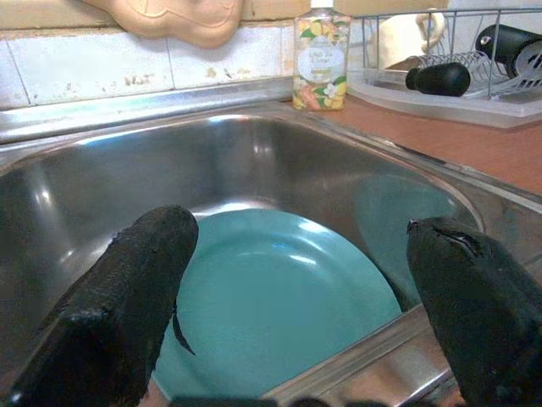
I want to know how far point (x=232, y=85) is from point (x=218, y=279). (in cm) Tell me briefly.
It's about 32.3 centimeters.
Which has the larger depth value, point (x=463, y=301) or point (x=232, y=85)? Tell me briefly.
Point (x=232, y=85) lies farther out.
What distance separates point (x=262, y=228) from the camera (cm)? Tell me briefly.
The depth is 38.3 centimeters.
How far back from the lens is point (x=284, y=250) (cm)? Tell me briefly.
Looks like 37.9 centimeters.
